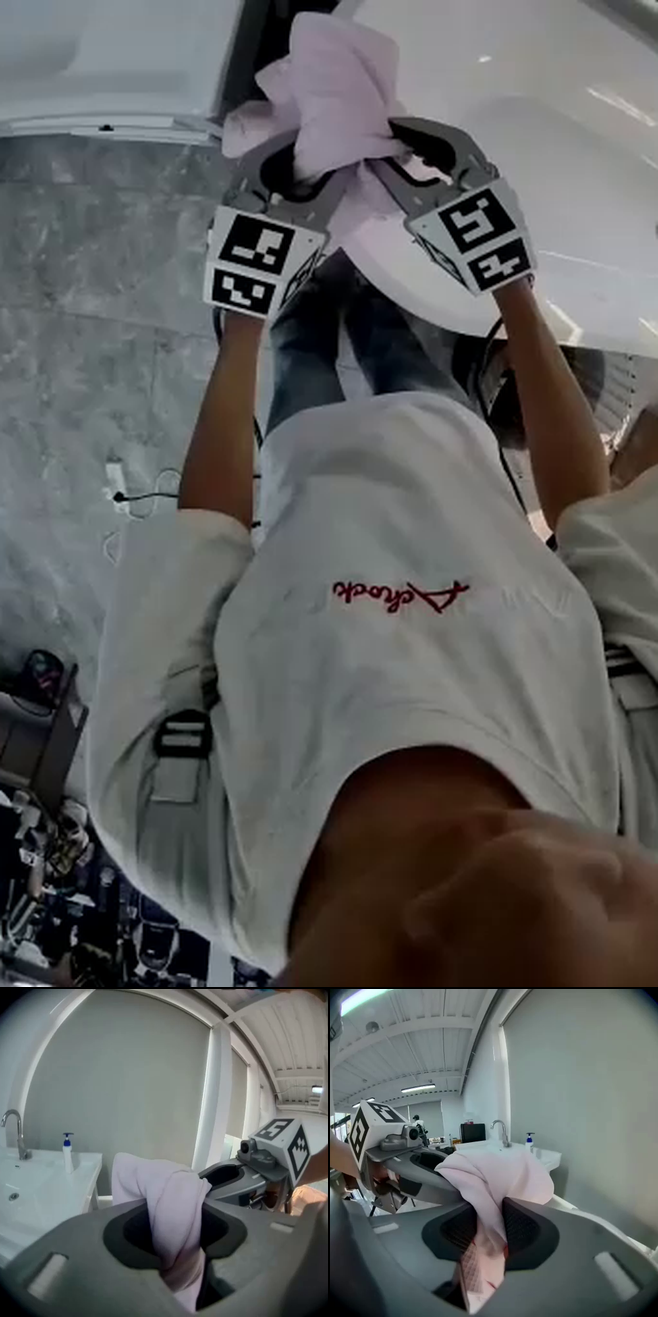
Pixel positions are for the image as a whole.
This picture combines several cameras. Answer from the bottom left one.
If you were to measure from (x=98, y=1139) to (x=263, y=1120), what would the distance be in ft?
9.89

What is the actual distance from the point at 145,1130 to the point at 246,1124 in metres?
1.64

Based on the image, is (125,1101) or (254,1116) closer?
(125,1101)

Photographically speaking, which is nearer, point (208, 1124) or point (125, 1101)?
point (125, 1101)

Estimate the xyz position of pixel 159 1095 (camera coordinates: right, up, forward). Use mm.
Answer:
(-40, 449, 684)

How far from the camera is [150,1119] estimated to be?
27.83 inches

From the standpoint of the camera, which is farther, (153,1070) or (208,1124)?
(208,1124)

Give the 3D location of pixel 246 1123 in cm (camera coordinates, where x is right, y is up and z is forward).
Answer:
(138.0, 49.0, 124.4)

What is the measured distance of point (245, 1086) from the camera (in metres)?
1.11

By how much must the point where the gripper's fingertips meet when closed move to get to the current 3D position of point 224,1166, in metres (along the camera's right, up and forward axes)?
(0.085, 0.026, 0.040)

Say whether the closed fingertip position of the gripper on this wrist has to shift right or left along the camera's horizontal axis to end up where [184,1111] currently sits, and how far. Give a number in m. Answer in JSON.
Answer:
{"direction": "right", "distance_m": 0.154}

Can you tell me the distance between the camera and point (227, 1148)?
153.4 cm

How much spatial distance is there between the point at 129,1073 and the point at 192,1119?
2.123 ft

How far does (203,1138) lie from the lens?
886 mm

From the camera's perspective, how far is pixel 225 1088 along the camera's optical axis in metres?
0.73

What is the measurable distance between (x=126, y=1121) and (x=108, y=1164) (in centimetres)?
33.4

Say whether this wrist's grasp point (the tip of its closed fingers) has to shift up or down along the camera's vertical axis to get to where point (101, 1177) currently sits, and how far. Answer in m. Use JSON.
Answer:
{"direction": "down", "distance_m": 0.131}

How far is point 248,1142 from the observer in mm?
116

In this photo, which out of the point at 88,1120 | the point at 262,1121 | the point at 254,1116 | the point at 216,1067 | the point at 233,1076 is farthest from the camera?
the point at 262,1121

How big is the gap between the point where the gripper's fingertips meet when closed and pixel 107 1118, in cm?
68.4

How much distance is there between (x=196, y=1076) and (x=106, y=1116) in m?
0.87

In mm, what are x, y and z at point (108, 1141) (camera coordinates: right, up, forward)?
(-382, 75, 627)

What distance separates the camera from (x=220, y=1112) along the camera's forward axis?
77.5 centimetres

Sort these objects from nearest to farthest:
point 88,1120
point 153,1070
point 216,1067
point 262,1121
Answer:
1. point 88,1120
2. point 153,1070
3. point 216,1067
4. point 262,1121

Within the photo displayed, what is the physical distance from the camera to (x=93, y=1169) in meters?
0.42

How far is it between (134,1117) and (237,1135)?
59.00 inches

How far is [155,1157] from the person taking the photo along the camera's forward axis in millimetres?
798
